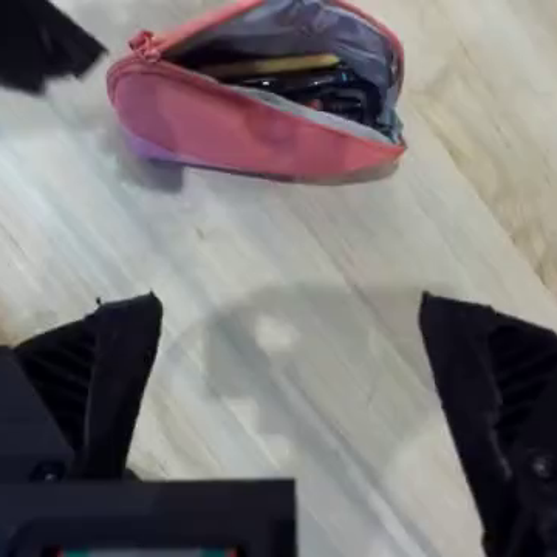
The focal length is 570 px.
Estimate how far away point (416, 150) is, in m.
0.48
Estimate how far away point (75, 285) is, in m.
0.48
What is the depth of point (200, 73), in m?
0.43
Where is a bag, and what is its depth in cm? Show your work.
Position in the image: (198, 121)
Edge pixels: (109, 89), (399, 89)
Size in the image = 399 - 109 = 290 px
Real size ≈ 21.9 cm
Depth = focal length * real size / size in the image = 570 * 21.9 / 290 = 43.0 cm
